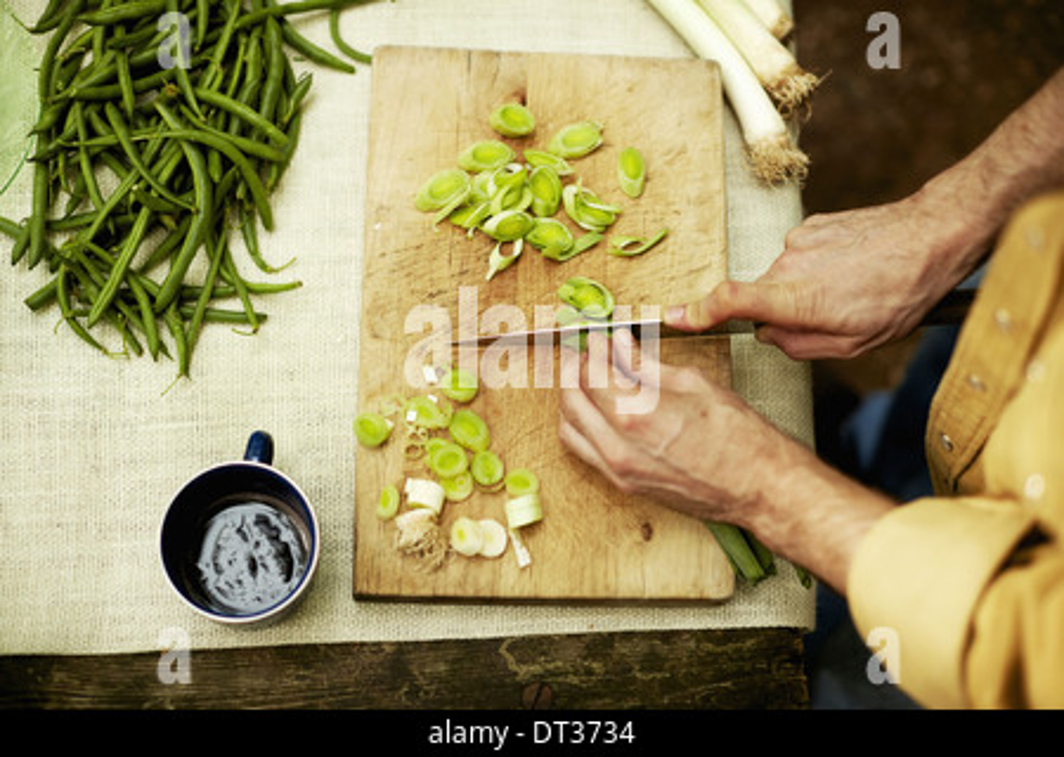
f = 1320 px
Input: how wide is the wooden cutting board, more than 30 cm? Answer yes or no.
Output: no
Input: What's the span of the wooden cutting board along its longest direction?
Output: 33.8 cm
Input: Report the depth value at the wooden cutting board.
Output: 81.8 cm
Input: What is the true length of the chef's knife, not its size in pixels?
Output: 30.6 cm
